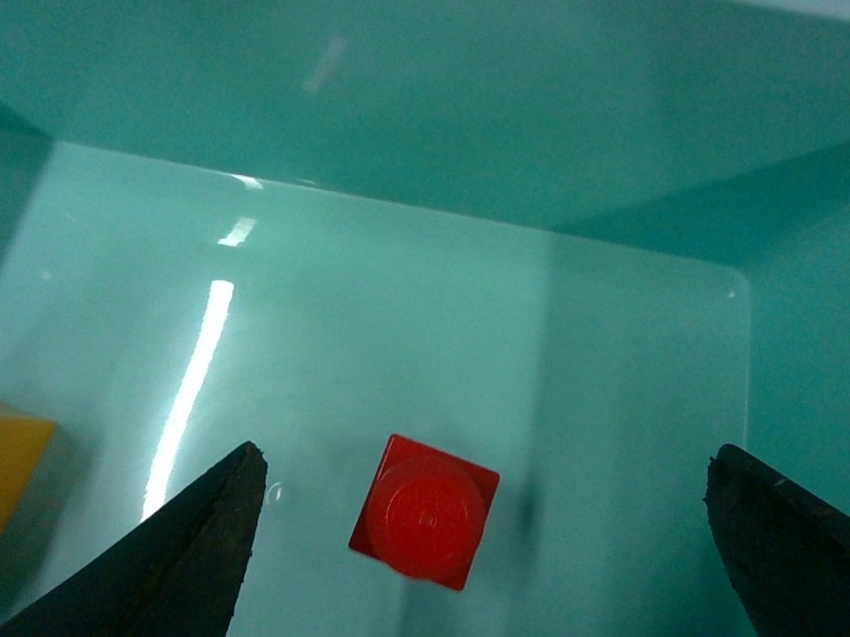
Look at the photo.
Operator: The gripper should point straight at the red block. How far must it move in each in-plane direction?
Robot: 1.1cm left / 2.4cm down
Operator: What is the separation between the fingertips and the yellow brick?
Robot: 15.0cm
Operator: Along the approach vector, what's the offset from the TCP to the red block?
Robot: 0.7cm
